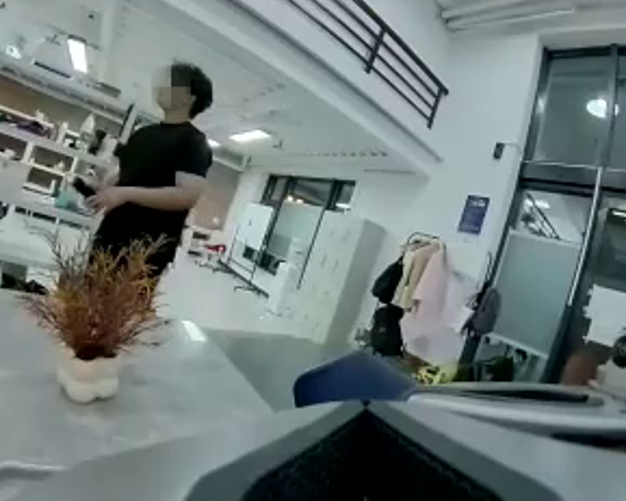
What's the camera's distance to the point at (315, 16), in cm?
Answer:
Approximately 285 cm.
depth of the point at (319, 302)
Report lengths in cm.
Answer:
Approximately 440 cm.
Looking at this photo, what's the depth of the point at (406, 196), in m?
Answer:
Approximately 4.22 m.
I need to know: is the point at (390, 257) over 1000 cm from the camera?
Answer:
Nope.
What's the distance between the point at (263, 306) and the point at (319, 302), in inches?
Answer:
Approximately 44 in.
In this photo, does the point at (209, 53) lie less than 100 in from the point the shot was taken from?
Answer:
Nope.
